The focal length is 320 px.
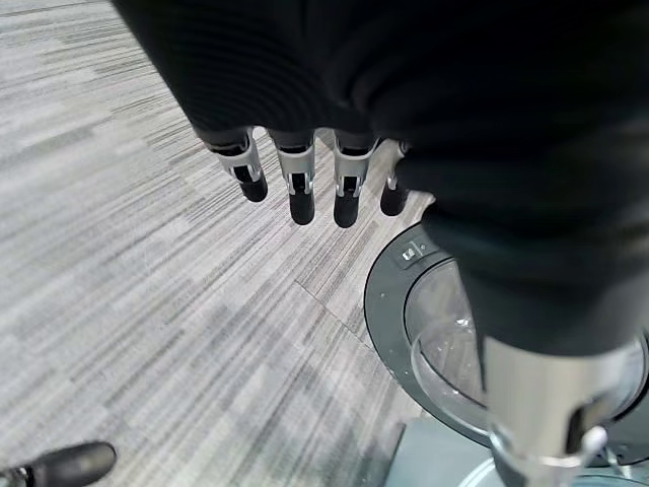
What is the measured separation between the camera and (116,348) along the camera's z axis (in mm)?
499

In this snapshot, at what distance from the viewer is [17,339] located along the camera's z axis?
17.14 inches

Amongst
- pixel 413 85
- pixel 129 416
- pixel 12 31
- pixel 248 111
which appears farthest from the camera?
pixel 12 31

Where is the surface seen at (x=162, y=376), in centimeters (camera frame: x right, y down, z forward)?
(-27.4, 18.9, 52.0)

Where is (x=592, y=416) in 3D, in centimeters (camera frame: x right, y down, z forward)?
(6.0, 3.6, 7.2)

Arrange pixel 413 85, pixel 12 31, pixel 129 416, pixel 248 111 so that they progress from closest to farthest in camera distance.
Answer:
1. pixel 413 85
2. pixel 248 111
3. pixel 129 416
4. pixel 12 31

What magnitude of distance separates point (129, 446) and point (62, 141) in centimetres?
52.9

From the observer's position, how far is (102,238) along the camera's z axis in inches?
21.53

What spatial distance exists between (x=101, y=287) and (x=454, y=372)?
0.572m

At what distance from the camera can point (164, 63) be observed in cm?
6.3

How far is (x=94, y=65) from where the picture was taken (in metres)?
0.660

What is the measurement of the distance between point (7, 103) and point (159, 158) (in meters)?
0.242

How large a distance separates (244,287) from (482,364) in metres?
0.625

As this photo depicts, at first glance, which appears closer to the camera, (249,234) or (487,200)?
(487,200)

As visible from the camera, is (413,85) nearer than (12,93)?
Yes

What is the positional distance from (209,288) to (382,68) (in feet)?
2.062

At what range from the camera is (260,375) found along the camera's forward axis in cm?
61.4

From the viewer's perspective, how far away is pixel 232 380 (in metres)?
0.581

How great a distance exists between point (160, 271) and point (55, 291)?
0.149 meters

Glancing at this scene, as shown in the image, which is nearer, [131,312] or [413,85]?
[413,85]

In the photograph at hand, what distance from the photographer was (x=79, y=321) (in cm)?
48.4

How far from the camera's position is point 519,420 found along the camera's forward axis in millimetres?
74

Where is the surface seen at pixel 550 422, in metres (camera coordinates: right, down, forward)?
(0.050, 0.037, 0.072)
